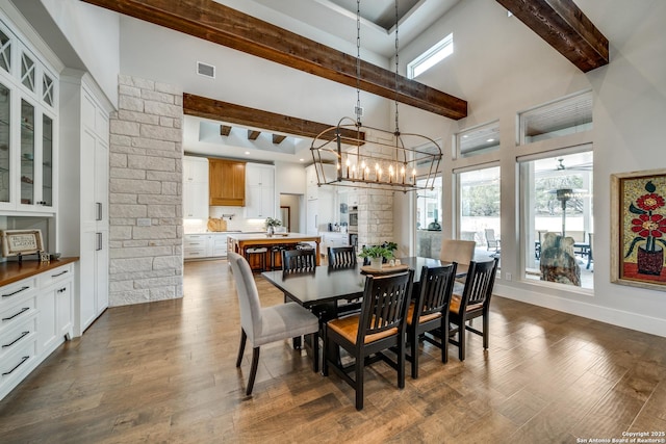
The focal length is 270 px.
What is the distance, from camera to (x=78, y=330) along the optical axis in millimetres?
2809

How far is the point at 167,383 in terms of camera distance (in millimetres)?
2053

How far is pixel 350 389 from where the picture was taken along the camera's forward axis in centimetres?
198

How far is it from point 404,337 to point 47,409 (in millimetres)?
2440

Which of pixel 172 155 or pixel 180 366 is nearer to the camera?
pixel 180 366

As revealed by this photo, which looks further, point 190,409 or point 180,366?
point 180,366

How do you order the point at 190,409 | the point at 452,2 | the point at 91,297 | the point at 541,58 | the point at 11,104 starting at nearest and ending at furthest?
the point at 190,409, the point at 11,104, the point at 91,297, the point at 541,58, the point at 452,2

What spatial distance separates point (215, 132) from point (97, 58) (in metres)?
4.48

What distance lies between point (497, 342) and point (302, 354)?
197 cm

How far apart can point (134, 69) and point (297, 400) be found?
4.76 m

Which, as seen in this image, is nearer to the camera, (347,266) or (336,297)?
(336,297)

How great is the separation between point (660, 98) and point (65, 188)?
635 cm

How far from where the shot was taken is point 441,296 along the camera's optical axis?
2.25m

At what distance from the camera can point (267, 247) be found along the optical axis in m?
6.41

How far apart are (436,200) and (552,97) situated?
2.37m

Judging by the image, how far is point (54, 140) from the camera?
269cm

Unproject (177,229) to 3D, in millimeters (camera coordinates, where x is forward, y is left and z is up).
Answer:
(4164, 2410, -113)

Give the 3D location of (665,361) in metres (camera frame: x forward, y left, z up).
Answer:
(2.34, -2.89, -1.21)

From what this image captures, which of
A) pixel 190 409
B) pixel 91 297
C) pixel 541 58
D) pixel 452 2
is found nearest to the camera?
pixel 190 409

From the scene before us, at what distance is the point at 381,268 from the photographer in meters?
2.71

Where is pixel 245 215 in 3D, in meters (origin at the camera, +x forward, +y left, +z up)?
(8.99, 2.94, 0.21)

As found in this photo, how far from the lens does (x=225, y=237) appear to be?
27.3 ft

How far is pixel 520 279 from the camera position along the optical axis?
4.11 m
